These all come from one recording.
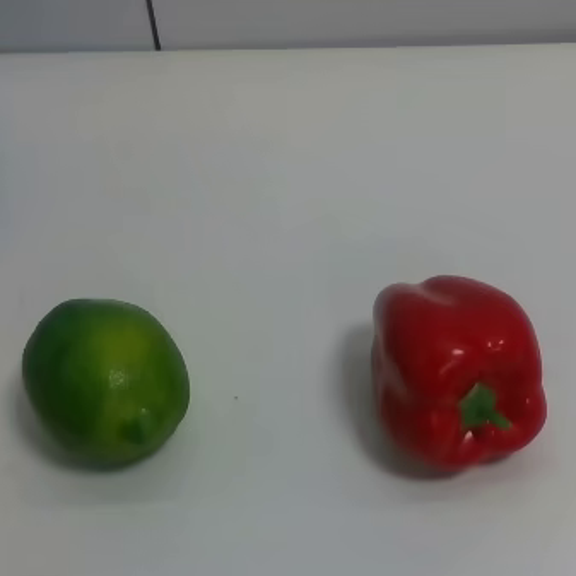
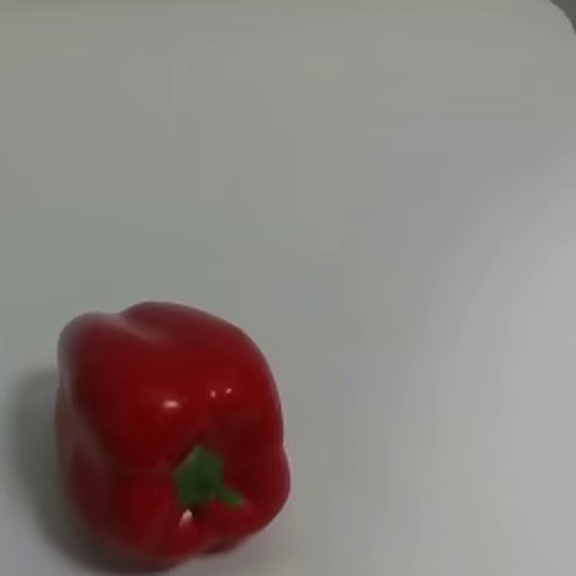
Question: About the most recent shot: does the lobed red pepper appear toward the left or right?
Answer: Left

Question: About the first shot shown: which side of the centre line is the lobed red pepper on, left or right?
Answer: Right

